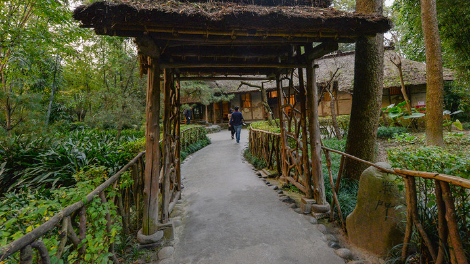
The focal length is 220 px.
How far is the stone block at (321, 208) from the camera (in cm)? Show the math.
Edge pixels: (310, 208), (330, 209)
Real size ≈ 29.3 cm
Size in pixels = √((330 − 310)² + (209 − 208)²) = 20 px
Distance = focal length × real size / size in pixels = 220 × 29.3 / 20 = 322.3 cm
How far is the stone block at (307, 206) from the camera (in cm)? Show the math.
Edge pixels: (306, 197), (306, 214)
Real size ≈ 25.5 cm
Size in pixels = 214 − 197 = 17 px
Distance = focal length × real size / size in pixels = 220 × 25.5 / 17 = 330.0 cm
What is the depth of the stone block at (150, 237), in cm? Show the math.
Edge pixels: (136, 235), (163, 237)
Real size ≈ 32.3 cm
Size in pixels = √((163 − 136)² + (237 − 235)²) = 27 px
Distance = focal length × real size / size in pixels = 220 × 32.3 / 27 = 263.2 cm
